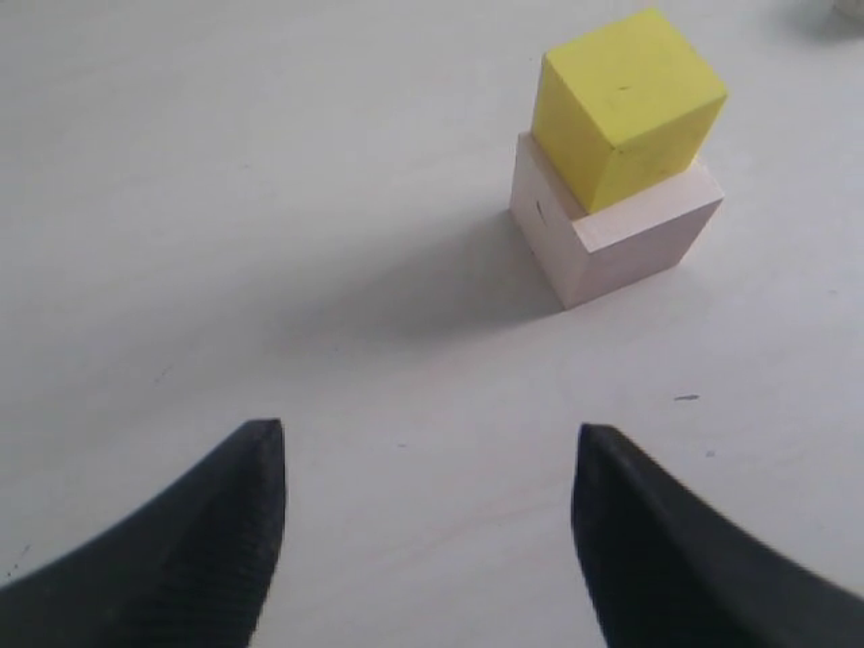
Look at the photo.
[request] Lining up with the yellow cube seen at (628, 107) — what's the left/right and up/down move for the gripper (cm)? Return JSON. Positive means right and up.
[reply] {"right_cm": 8.5, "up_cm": 4.6}
[request] How far are the tips of the gripper jaws from the small wooden cube seen at (591, 255) (cm)? Return JSON.
[reply] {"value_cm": 23.7}
[request] Quick check: fingertips to the yellow cube seen at (628, 107), along the approach axis, how far (cm)? Return JSON.
[reply] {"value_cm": 20.1}
